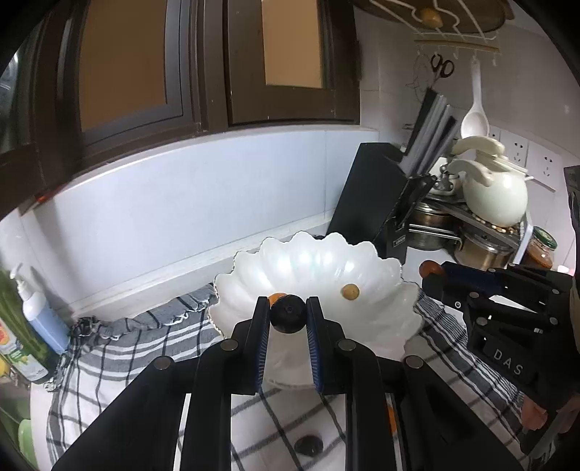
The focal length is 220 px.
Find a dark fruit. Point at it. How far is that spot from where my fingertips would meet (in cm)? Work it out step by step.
Where the fingertips would meet: at (287, 304), depth ≈ 13.1 cm
Dark fruit: at (289, 311), depth ≈ 11.5 cm
Forward = object depth - fingertip depth = 11.5 - 13.1 = -1.6 cm
Right of the fingertips ≈ 0.1 cm
Down from the fingertips ≈ 0.0 cm
Straight-line distance = √(forward² + right² + down²) = √((-1.6)² + 0.1² + 0.0²) = 1.6 cm
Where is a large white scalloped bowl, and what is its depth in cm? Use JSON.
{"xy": [305, 267], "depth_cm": 39.4}
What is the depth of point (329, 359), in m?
0.072
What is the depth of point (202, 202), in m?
0.340
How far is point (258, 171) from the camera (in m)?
0.371
